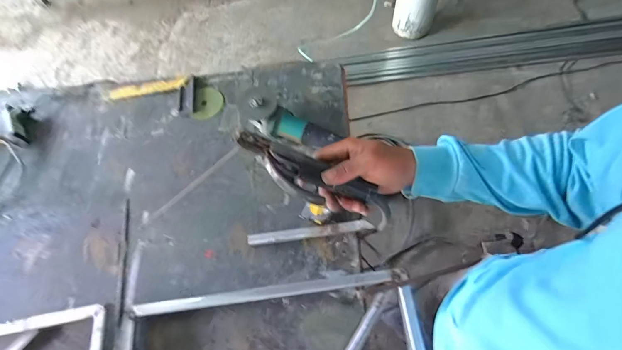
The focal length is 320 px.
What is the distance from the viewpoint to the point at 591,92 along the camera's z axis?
160.8cm

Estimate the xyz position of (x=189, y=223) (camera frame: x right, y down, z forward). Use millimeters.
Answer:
(-282, 112, 751)

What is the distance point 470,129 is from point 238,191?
4.402ft

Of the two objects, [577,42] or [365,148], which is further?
[577,42]

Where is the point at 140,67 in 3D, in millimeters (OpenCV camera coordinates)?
(-1061, -664, 2009)

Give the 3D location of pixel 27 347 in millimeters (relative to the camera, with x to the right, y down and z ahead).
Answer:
(-584, 356, 667)

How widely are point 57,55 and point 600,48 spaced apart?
3.179 metres

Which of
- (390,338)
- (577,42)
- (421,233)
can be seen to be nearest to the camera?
(390,338)

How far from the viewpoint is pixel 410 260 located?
1320mm

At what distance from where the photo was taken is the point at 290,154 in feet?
1.263

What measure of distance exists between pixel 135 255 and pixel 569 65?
211.3 cm

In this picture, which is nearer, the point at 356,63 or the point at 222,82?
the point at 222,82

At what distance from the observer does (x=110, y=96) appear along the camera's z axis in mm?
899

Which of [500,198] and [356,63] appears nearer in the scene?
[500,198]

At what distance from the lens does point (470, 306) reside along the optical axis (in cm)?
45.1

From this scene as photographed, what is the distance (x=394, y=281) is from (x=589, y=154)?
0.388m

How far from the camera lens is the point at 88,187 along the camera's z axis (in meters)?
0.800

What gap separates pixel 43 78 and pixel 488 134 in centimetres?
264.6

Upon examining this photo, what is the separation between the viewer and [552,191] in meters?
0.397

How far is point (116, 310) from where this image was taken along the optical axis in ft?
2.219

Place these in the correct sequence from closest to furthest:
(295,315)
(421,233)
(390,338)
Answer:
1. (295,315)
2. (390,338)
3. (421,233)

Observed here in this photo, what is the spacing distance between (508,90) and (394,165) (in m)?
1.605

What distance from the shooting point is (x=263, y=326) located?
2.134ft
